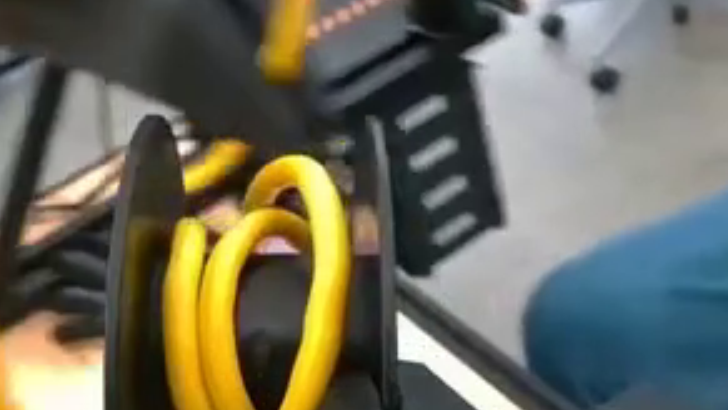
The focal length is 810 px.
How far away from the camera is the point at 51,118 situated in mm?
575

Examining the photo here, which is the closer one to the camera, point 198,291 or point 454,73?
point 198,291

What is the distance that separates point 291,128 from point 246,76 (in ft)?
0.046

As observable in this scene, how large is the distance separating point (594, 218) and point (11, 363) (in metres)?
1.292

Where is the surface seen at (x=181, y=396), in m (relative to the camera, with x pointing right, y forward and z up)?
(-0.025, 0.108, -0.026)

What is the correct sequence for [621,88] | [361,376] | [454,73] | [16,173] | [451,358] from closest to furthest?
[361,376]
[451,358]
[16,173]
[454,73]
[621,88]

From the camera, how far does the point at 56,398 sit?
526mm

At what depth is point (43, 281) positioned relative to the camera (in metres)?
0.612

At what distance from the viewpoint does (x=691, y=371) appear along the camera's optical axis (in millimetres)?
567

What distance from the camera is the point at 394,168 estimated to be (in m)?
0.737

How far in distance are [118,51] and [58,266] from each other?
47.8 centimetres

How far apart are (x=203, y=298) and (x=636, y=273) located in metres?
0.526

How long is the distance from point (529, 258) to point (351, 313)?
1.538m

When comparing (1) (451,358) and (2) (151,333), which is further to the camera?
(1) (451,358)

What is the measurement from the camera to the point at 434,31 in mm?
749

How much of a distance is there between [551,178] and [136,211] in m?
1.735

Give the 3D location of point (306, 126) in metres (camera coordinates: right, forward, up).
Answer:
(-0.012, 0.171, 0.016)

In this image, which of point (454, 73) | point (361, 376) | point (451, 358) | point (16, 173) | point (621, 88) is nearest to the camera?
point (361, 376)

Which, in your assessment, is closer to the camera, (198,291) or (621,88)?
(198,291)

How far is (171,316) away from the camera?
0.111 m

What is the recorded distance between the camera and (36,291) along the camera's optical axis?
23.99 inches

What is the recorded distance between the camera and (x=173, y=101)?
0.176m

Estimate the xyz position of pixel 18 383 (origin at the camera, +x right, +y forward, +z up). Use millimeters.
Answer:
(-245, 551, -126)
